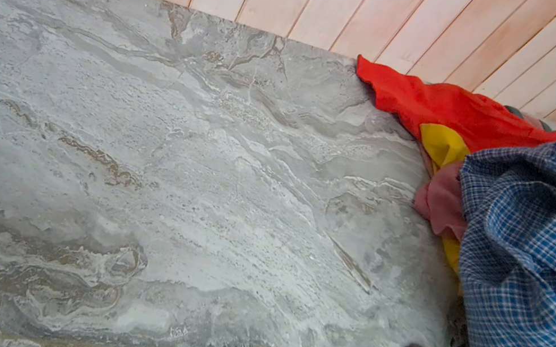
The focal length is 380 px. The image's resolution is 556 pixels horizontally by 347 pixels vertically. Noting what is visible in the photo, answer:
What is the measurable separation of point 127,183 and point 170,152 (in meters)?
0.047

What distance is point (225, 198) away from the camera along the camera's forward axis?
313mm

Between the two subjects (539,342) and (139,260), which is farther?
(539,342)

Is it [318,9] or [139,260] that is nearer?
[139,260]

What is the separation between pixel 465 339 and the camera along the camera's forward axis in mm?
374

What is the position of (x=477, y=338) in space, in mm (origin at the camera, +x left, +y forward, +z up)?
(-141, 319, -112)

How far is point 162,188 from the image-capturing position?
0.288 meters

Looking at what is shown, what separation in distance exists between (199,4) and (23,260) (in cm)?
34.4

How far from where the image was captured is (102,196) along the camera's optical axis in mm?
259

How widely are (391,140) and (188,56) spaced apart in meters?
0.255

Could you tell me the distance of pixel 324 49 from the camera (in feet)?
1.794

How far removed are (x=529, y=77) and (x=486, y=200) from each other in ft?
1.357

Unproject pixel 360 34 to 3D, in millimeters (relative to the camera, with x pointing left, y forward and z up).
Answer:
(-107, 541, 178)

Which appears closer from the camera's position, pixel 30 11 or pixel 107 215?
pixel 107 215

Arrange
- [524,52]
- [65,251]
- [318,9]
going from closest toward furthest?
[65,251] < [318,9] < [524,52]

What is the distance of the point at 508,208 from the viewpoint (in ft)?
1.140

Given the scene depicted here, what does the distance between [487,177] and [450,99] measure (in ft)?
0.573

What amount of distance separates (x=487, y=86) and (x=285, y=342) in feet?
1.874

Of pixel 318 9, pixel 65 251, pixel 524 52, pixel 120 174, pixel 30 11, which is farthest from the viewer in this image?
pixel 524 52

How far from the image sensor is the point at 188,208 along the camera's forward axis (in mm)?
291

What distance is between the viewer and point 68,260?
8.96 inches

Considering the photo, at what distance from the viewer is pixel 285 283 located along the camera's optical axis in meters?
0.304

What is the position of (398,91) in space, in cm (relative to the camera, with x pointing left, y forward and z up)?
(-14.6, 51.7, 9.8)
